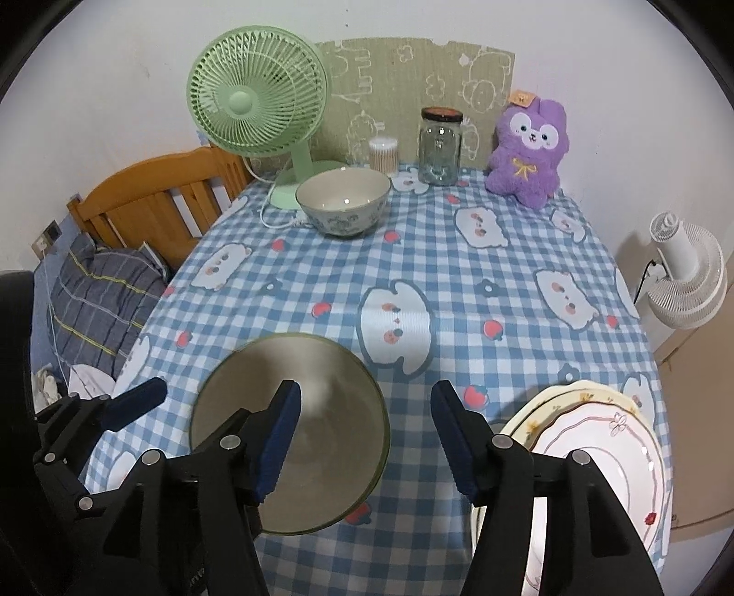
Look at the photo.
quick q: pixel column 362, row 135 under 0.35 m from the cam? No.
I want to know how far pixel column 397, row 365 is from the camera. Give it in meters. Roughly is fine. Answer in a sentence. In this image, the depth of pixel column 397, row 365 is roughly 0.26 m.
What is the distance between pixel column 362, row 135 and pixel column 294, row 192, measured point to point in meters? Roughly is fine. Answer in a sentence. From pixel column 362, row 135 to pixel column 294, row 192 it is 0.20 m.
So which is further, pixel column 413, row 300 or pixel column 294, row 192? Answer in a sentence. When pixel column 413, row 300 and pixel column 294, row 192 are compared by camera distance, the farther is pixel column 294, row 192.
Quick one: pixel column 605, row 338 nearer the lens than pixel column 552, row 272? Yes.
